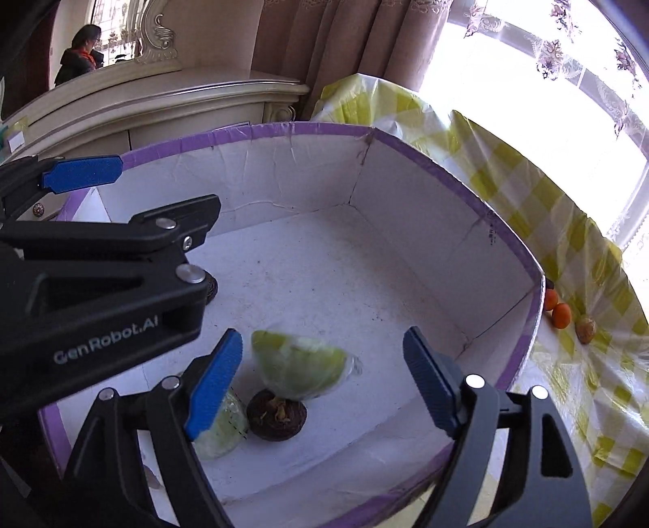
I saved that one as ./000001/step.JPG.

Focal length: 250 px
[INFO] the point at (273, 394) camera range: 5.9 inches
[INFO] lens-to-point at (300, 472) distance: 5.2 inches
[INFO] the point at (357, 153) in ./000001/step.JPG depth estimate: 10.7 inches
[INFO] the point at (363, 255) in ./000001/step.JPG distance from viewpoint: 11.1 inches
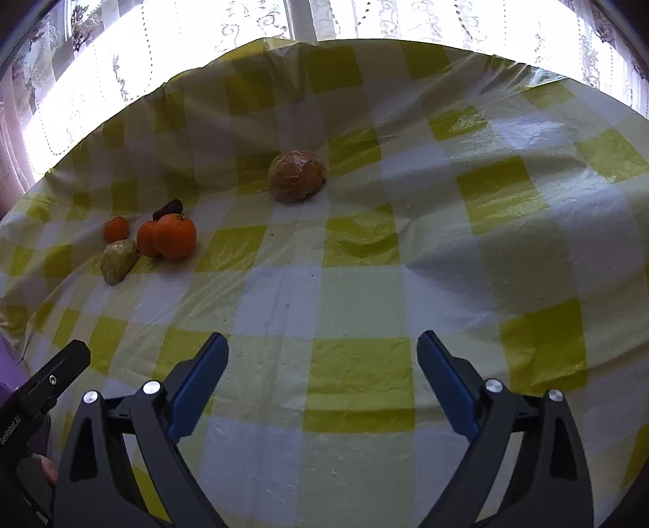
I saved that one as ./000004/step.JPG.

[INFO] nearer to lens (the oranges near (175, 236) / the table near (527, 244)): the table
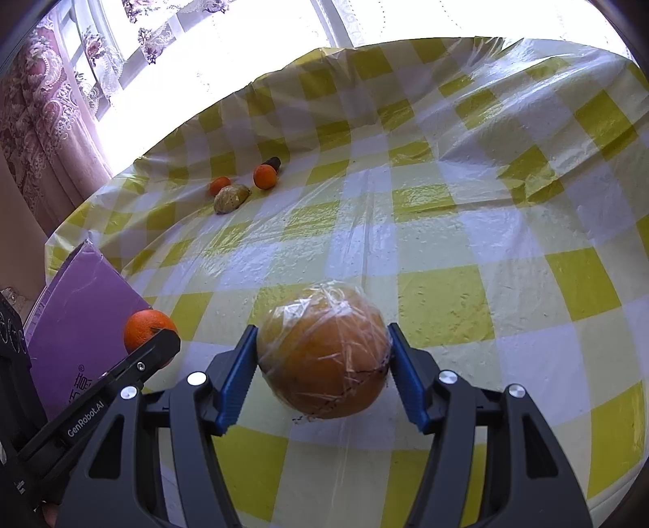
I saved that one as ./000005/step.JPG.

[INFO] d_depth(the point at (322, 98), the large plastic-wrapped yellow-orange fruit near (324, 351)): 10.9 inches
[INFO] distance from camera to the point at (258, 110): 14.9 inches
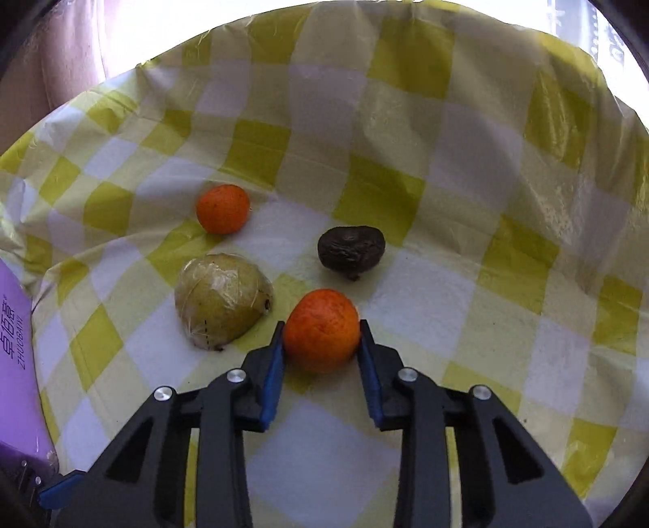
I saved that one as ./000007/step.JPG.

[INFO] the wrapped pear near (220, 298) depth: 4.8 inches
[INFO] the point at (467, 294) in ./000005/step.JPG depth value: 5.3 inches
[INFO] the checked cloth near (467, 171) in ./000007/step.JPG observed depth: 5.2 inches
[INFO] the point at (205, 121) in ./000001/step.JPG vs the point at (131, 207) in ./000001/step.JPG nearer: the point at (131, 207) in ./000001/step.JPG
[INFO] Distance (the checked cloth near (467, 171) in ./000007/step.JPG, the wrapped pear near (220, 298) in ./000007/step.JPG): 6.4 inches
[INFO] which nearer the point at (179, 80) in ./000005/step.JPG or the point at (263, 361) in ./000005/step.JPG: the point at (263, 361) in ./000005/step.JPG
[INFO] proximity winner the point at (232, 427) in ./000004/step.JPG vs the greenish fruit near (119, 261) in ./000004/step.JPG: the point at (232, 427) in ./000004/step.JPG
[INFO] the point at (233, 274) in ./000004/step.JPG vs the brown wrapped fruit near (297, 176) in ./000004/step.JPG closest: the point at (233, 274) in ./000004/step.JPG
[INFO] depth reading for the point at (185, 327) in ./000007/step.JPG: 4.9 inches
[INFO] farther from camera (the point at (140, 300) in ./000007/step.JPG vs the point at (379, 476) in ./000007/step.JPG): the point at (140, 300) in ./000007/step.JPG
